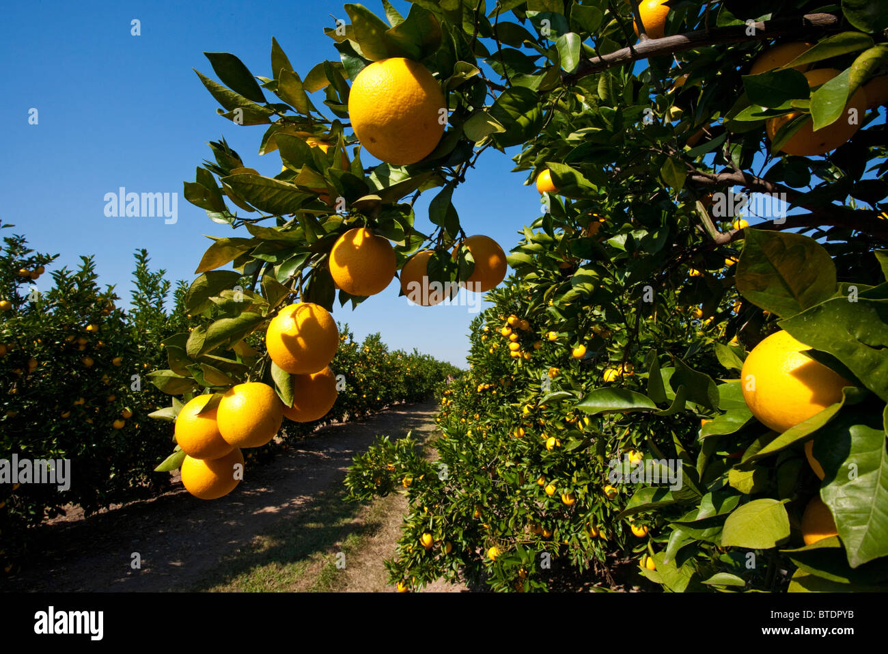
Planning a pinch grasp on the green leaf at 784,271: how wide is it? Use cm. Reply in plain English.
For the green leaf at 784,271, the width is 5.8 centimetres.

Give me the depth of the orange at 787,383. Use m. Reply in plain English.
The range from the camera to the orange at 787,383 is 0.323 metres.

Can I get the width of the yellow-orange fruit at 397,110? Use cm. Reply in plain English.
Measured across, the yellow-orange fruit at 397,110 comes to 7.4 centimetres.

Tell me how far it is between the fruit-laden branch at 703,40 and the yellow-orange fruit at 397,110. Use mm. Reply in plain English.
A string stretched from the fruit-laden branch at 703,40 to the yellow-orange fruit at 397,110 would measure 303 millimetres.

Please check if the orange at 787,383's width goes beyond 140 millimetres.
No.

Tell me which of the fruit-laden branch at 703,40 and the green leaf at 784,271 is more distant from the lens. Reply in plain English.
Measured from the camera, the farther of the fruit-laden branch at 703,40 and the green leaf at 784,271 is the fruit-laden branch.

